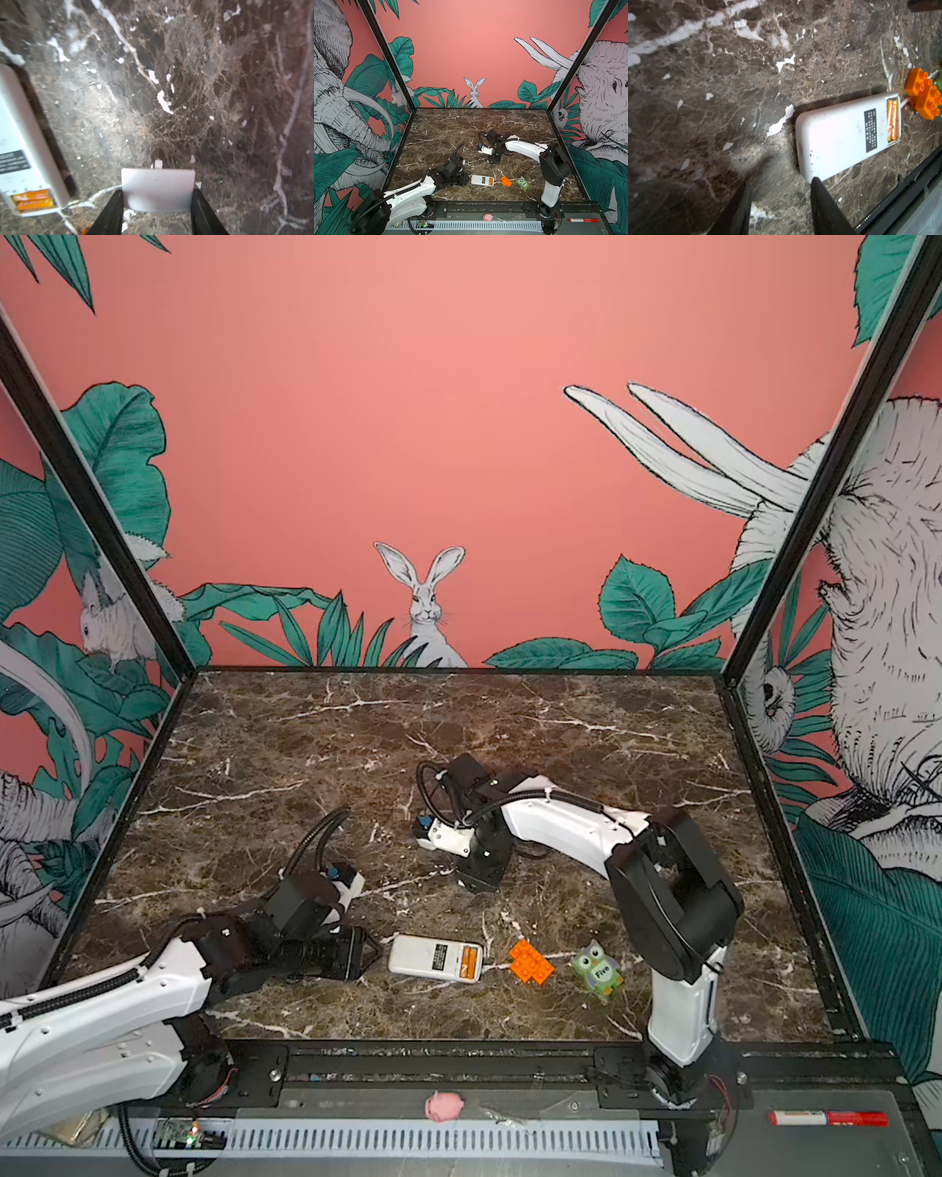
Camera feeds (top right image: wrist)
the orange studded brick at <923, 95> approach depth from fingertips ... 11.0cm
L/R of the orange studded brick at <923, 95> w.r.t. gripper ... right
